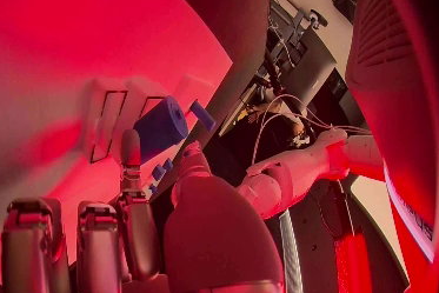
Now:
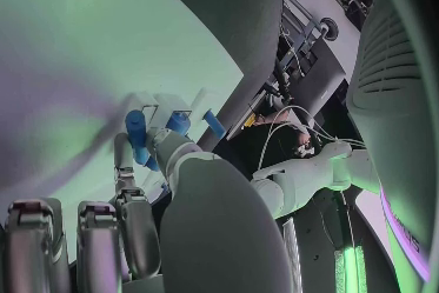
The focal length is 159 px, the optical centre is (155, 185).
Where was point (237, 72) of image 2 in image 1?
[225, 59]
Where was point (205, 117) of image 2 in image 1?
[192, 108]
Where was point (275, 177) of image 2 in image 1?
[271, 170]
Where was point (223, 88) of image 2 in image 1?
[210, 76]
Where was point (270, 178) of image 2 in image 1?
[265, 172]
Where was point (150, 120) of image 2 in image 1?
[119, 109]
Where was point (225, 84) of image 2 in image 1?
[212, 71]
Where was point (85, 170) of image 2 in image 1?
[50, 174]
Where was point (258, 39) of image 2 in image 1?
[246, 22]
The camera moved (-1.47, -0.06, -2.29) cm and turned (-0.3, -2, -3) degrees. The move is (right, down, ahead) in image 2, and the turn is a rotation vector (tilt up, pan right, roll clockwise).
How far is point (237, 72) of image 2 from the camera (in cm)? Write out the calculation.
Match in image 1: (225, 59)
Lens distortion: too large to triangulate
Depth ≈ 22.6 cm
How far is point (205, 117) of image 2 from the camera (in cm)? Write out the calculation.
Match in image 1: (192, 108)
Lens distortion: too large to triangulate
Depth ≈ 23.8 cm
